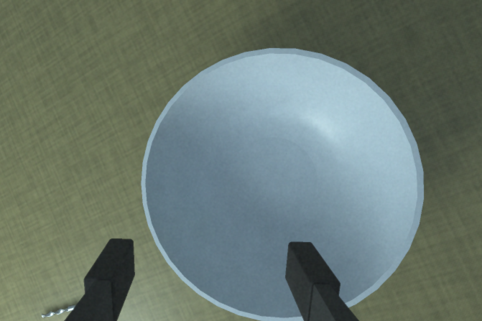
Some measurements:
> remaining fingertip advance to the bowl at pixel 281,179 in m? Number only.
0.10
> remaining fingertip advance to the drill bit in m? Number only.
0.13
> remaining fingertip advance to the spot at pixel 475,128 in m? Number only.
0.08
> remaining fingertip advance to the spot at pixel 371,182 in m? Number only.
0.07
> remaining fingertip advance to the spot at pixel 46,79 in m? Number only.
0.18
